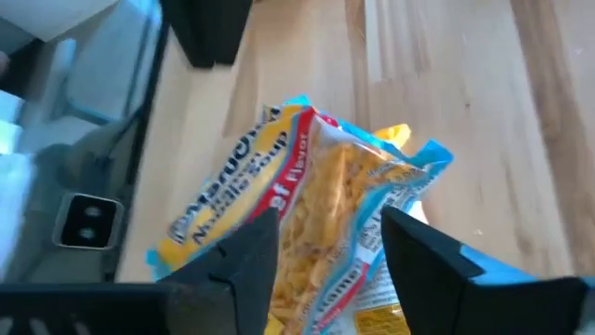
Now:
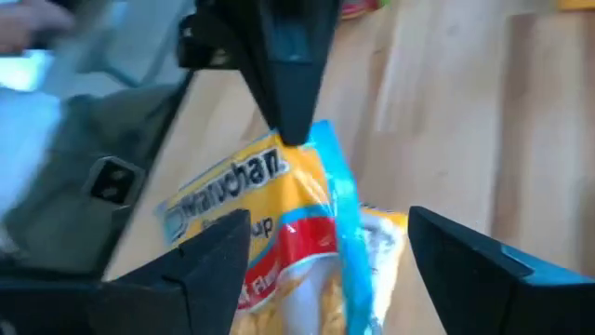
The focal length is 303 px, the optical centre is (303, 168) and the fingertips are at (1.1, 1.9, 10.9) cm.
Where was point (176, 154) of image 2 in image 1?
[154, 175]
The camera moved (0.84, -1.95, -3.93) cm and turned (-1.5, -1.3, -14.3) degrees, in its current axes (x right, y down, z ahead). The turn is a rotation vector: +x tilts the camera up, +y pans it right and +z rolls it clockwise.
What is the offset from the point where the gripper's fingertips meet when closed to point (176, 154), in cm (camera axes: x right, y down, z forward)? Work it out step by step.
Match in image 1: (154, 175)
Lens distortion: small
With the camera's turn undone = (154, 175) rotated by (1.5, 1.3, 14.3) degrees = (166, 131)
Disparity in y = 131 - 154 = -23 px
Pixels from centre = 131 - 168 = -37 px
Depth = (focal length * move down - pixels from centre * move ahead) / disparity = (303 * (-1.95) - (-37) * (-3.93)) / (-23) = (-590.85 - 145.41) / (-23) = -736.26 / (-23) = 32.0 cm
Right of the camera = (x - centre x) * depth / focal length = (176 - 303) * 32.0 / 303 = -13.4 cm
Down from the camera = (y - centre y) * depth / focal length = (154 - 168) * 32.0 / 303 = -1.5 cm
Offset = (right, down, depth) - fingertips = (-13.4, -1.5, 32.0) - (1.1, 1.9, 10.9) = (-14.5, -3.4, 21.1) cm
Would the fingertips close on that exact spot? no
